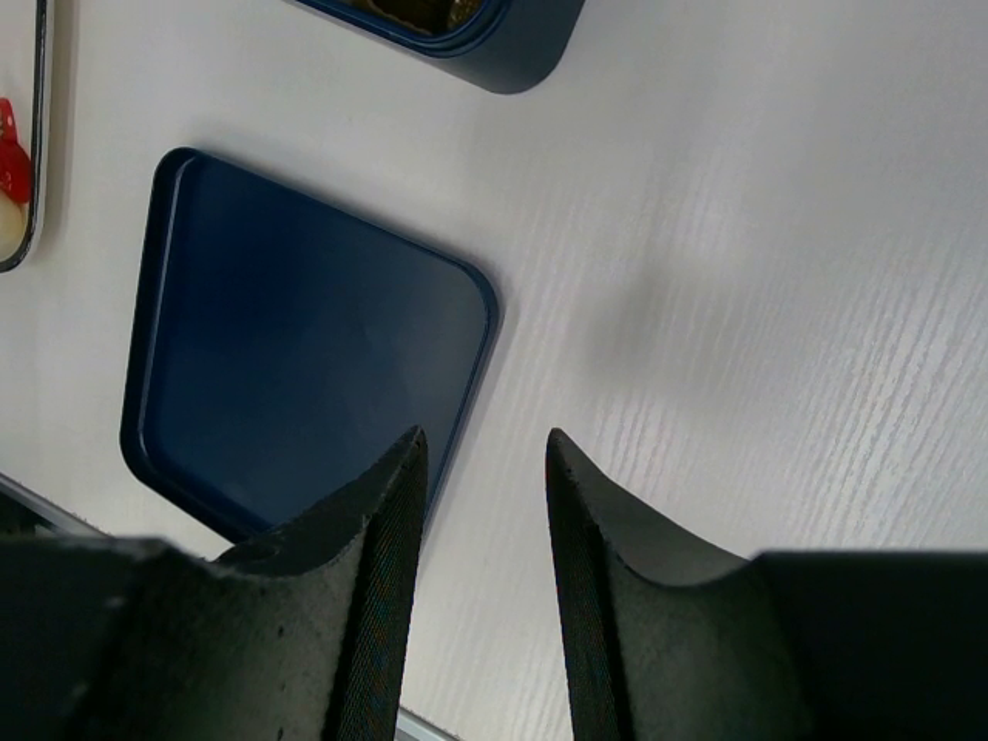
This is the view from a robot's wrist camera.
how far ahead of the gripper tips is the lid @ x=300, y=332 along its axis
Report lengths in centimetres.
About 11.2 centimetres along the axis.

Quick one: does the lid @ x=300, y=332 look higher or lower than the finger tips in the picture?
In the picture, the lid @ x=300, y=332 appears higher than the finger tips.

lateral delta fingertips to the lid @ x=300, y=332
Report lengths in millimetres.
89 millimetres to the left, more or less.

